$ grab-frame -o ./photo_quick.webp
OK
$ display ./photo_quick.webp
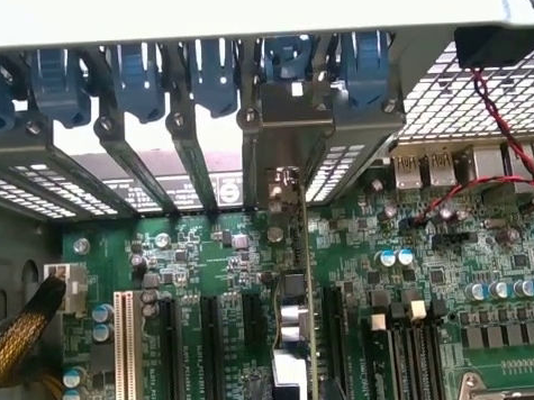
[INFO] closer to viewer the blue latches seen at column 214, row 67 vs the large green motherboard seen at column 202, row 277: the blue latches
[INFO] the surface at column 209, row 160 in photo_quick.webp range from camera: 23 centimetres
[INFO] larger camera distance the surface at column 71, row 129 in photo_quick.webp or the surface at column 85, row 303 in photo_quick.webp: the surface at column 85, row 303 in photo_quick.webp
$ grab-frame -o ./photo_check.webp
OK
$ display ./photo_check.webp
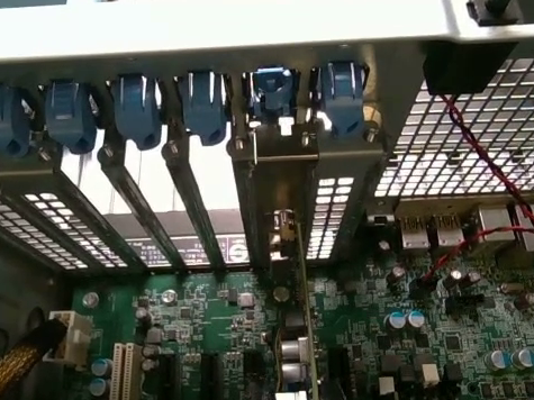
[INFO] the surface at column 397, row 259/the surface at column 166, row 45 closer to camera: the surface at column 166, row 45
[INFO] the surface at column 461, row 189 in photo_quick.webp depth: 21 centimetres
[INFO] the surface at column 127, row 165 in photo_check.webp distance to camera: 14 centimetres
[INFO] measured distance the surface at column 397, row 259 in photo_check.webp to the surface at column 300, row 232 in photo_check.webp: 8 centimetres
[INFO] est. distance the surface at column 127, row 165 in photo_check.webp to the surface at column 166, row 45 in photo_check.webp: 5 centimetres
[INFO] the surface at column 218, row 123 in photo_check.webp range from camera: 13 centimetres
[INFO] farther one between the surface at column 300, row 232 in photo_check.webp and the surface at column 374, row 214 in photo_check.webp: the surface at column 374, row 214 in photo_check.webp
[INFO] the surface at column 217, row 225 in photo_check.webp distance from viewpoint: 25 centimetres
